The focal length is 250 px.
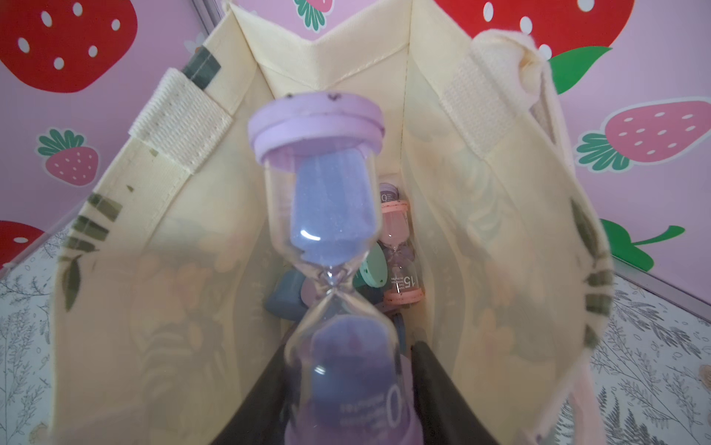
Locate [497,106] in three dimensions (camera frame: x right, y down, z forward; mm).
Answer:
(70, -49, 119)

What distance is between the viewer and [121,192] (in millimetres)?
120

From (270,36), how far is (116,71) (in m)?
0.44

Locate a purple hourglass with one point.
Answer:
[330, 215]

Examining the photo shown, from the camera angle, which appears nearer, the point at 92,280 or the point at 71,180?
the point at 92,280

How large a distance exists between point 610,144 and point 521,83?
0.26 meters

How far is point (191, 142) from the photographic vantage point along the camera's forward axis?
0.453ft

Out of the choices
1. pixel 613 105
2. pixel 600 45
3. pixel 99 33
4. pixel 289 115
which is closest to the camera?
pixel 289 115

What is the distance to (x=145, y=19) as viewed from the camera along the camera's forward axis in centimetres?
41.0

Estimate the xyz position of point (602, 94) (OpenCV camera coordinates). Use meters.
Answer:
(0.245, -0.112, 0.242)

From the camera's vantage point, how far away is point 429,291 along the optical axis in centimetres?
24.5

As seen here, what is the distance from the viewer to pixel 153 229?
132 mm

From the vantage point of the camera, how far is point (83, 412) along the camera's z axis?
8.8 centimetres

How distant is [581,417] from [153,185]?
205 mm

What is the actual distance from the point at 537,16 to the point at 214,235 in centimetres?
32.8

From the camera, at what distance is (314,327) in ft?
0.25

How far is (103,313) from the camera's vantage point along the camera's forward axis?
107mm

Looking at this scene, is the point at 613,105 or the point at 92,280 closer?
the point at 92,280
